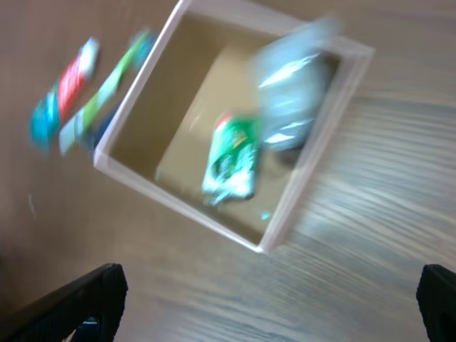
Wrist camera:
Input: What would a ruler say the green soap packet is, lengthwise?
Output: About 9.4 cm
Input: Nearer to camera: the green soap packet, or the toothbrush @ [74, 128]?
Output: The green soap packet
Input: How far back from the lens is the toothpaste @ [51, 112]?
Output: About 42.6 cm
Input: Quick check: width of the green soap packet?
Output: About 5.5 cm
